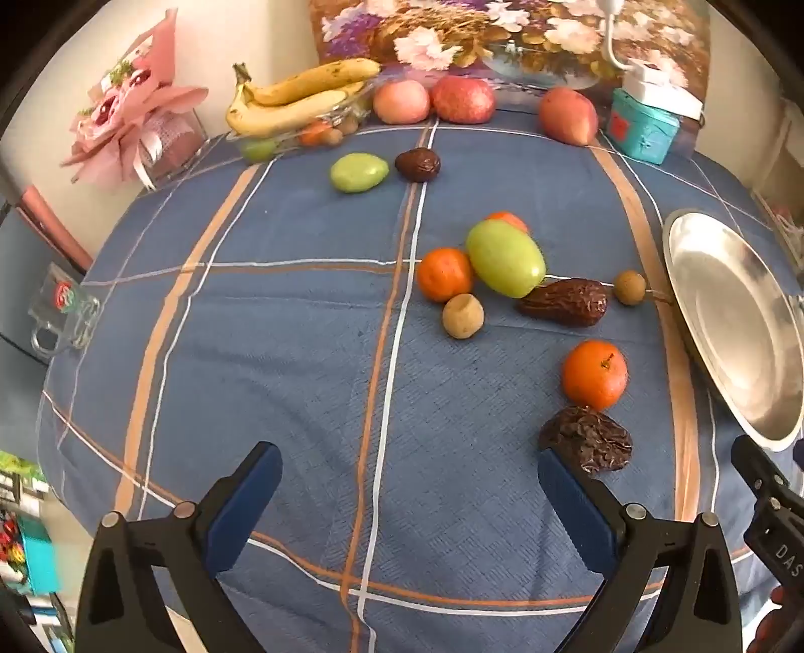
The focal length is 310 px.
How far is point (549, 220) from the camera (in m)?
0.204
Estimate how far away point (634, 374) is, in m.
0.162
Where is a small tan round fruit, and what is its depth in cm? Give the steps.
Pixel: (462, 318)
Edge pixels: (445, 328), (480, 304)
Apparent size = √((480 - 445)² + (328 - 304)²) = 42 px
True size ≈ 2.3 cm
Distance = focal length × true size / apparent size = 310 × 2.3 / 42 = 17.0 cm
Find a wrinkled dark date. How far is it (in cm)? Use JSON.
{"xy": [601, 445], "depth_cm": 12.4}
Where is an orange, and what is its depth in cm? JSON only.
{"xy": [596, 372], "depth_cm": 13.6}
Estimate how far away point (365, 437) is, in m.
0.150
